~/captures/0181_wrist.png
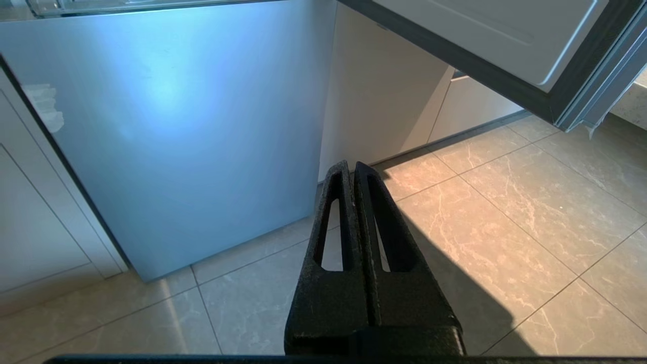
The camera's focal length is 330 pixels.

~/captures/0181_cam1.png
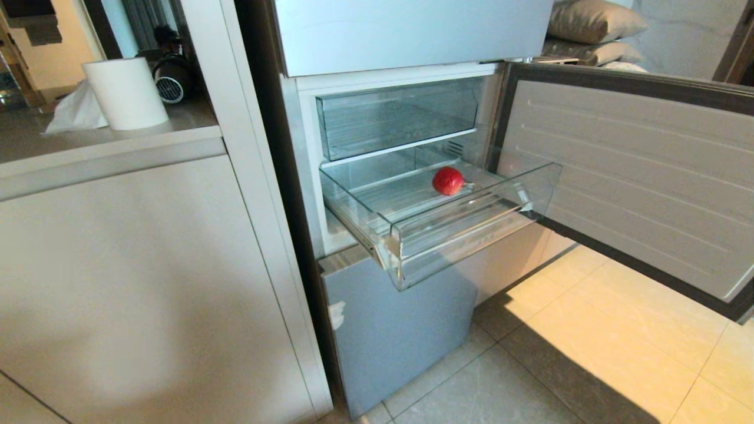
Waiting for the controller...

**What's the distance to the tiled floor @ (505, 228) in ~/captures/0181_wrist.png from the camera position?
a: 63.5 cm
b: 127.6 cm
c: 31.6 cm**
b

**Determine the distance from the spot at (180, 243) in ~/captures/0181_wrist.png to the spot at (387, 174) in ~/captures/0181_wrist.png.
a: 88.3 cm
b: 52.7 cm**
a

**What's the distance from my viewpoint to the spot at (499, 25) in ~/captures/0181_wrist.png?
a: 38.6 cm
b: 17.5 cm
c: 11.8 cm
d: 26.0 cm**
a

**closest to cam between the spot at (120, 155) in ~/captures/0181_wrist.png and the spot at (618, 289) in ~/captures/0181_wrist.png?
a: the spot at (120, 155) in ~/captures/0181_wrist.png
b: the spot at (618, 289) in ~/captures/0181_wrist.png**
a

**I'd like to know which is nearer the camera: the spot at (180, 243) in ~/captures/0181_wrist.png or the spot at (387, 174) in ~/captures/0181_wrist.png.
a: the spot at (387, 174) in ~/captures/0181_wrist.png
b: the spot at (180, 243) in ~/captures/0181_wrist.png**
b

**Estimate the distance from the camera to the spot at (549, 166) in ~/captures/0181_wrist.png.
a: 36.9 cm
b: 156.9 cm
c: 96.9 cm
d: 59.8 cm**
b

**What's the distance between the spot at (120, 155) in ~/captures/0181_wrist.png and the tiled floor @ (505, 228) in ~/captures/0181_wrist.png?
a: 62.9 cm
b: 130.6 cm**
b

